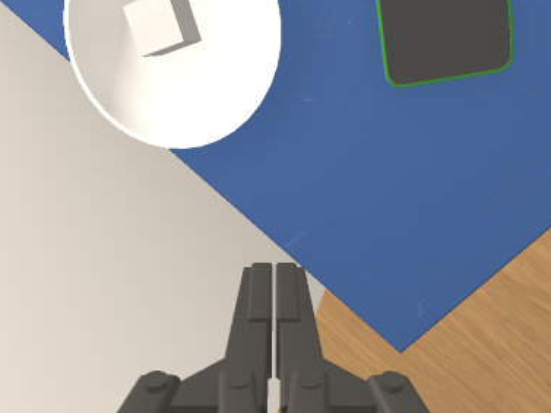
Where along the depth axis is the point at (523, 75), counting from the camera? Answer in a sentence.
I'd say 320mm.
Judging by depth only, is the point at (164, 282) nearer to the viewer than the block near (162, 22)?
no
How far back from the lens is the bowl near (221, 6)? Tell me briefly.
Roughly 347mm.
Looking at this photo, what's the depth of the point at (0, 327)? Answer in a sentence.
It's 438mm away.
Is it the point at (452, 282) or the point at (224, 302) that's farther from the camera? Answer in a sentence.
The point at (224, 302) is further.
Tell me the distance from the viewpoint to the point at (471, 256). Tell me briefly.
355mm, roughly.
